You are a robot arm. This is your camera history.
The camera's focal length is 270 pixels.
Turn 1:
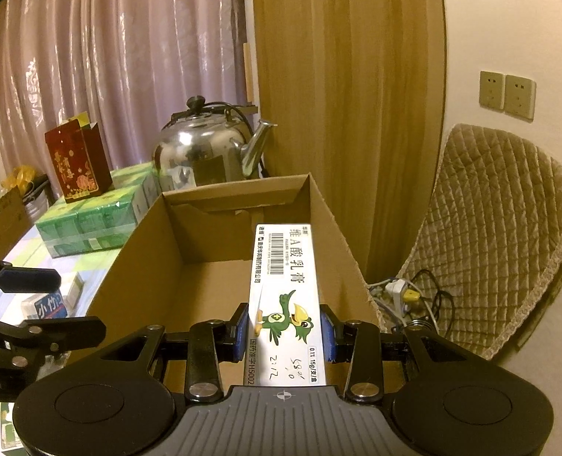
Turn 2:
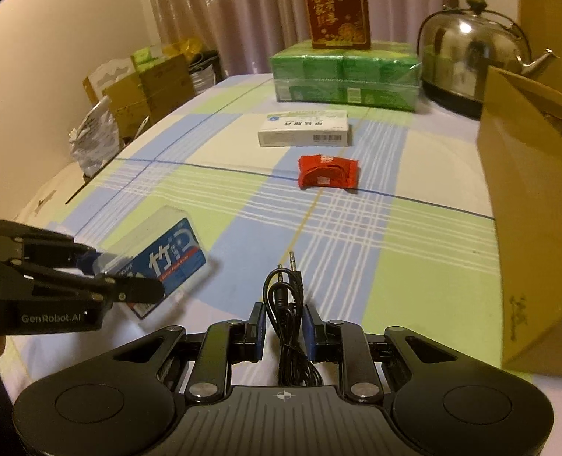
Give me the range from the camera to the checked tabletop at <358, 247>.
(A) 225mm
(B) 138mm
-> (A)
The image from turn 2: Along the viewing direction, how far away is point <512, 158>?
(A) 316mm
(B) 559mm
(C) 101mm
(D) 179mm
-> (D)
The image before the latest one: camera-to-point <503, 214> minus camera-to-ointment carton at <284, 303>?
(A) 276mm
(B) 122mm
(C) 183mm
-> (A)
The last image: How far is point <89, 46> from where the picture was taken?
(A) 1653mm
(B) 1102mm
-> (B)
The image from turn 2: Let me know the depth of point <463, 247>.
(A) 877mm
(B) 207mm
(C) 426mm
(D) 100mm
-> (B)
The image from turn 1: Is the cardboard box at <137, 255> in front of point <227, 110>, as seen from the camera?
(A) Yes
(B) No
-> (A)
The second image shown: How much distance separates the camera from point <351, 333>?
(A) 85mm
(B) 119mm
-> (A)
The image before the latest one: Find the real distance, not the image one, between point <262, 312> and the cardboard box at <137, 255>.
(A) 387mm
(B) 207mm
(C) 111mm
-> (B)
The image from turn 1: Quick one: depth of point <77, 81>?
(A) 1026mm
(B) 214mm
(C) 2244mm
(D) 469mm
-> (A)
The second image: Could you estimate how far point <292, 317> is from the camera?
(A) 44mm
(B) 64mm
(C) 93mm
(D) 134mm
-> (D)
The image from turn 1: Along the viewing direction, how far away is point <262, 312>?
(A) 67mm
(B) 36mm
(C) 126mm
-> (C)
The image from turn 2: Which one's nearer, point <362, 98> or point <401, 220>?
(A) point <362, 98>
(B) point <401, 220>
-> (B)
